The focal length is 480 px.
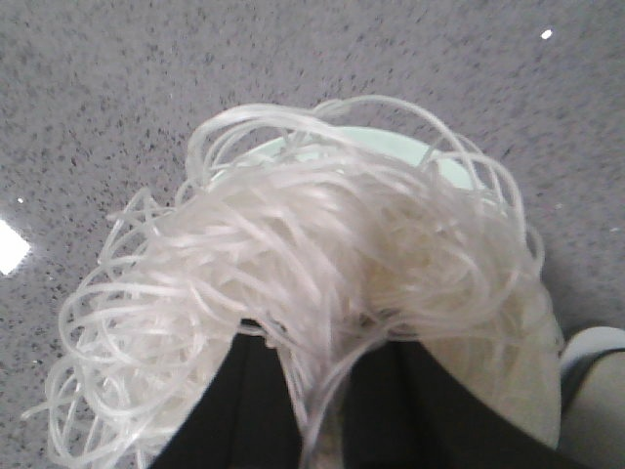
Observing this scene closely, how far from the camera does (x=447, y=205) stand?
0.434 ft

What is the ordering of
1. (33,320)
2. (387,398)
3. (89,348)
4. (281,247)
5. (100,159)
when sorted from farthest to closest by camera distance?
(100,159)
(33,320)
(89,348)
(281,247)
(387,398)

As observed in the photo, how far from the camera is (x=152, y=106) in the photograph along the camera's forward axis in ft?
1.042

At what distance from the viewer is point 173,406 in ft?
0.419

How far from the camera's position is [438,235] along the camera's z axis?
0.414 feet

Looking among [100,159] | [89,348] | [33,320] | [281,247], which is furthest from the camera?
[100,159]

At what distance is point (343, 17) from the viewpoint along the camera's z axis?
329 millimetres

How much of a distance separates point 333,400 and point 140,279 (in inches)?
2.78

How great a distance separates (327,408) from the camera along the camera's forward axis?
89mm

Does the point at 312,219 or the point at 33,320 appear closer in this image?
the point at 312,219

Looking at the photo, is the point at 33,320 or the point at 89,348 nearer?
the point at 89,348

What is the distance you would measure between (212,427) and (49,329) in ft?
0.781

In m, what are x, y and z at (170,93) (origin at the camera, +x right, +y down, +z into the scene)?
(-0.092, -0.086, 0.320)

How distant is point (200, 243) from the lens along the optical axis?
124mm

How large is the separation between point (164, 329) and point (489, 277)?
87mm

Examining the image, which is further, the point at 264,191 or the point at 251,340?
the point at 264,191

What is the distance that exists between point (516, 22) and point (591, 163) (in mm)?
107

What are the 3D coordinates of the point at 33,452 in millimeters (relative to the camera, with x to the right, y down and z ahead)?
(-140, 117, 246)

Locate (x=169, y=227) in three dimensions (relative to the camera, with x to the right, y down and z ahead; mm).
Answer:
(-39, 1, 134)

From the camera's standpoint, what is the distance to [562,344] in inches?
8.61

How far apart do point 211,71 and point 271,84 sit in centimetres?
4.4

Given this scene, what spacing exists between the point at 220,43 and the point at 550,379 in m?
0.287

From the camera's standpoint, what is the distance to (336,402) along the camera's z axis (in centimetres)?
8.9
